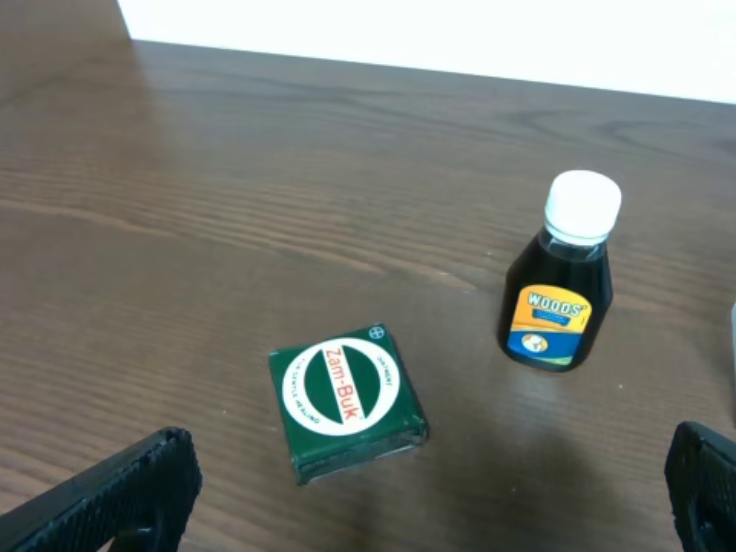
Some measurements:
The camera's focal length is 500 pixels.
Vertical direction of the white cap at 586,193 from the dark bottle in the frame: up
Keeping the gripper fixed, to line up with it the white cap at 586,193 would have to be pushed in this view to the left.
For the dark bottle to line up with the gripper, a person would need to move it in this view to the left.
